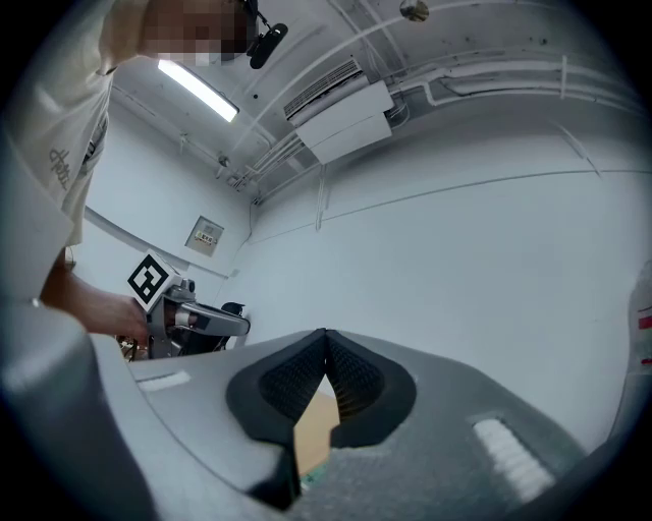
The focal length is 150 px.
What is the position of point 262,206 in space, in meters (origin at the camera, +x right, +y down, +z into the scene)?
(-1.210, -0.964, 2.719)

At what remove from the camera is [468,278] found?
60.1cm

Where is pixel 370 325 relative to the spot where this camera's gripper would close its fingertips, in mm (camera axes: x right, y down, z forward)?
(257, 337, 712)

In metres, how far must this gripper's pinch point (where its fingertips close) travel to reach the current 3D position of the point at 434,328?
0.788

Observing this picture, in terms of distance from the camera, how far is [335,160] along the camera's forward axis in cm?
189.3

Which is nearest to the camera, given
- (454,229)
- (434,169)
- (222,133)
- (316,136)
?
(454,229)

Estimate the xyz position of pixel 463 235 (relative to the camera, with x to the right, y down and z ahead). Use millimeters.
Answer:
(757, -118, 686)

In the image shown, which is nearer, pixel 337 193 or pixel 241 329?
pixel 241 329

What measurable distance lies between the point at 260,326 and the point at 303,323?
1.966ft

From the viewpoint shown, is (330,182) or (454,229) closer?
(454,229)

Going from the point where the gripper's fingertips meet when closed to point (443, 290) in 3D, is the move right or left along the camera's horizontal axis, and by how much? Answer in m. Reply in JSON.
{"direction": "right", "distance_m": 0.598}

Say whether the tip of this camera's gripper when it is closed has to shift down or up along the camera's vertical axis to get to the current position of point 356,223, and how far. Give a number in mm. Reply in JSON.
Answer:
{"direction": "up", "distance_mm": 322}

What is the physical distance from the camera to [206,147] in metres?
1.625

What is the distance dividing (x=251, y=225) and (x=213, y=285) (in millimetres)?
1231

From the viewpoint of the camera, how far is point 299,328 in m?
1.115

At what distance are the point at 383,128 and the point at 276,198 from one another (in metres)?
1.924

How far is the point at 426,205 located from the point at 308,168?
5.309 feet

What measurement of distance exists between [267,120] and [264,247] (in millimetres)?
1648

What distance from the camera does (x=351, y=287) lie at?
3.270 feet

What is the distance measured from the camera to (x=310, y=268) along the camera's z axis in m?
1.305

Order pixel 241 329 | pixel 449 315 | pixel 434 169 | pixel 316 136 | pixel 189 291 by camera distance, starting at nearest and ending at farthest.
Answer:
pixel 241 329
pixel 189 291
pixel 449 315
pixel 434 169
pixel 316 136

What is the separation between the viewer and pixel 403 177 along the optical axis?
1.093 meters

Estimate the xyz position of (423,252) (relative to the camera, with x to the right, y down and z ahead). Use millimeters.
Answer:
(556, -23, 799)

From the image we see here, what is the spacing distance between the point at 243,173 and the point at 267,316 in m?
2.212

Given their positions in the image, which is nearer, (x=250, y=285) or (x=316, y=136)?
(x=316, y=136)

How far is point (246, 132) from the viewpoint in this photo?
61.87 inches

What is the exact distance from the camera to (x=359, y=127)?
1.146 meters
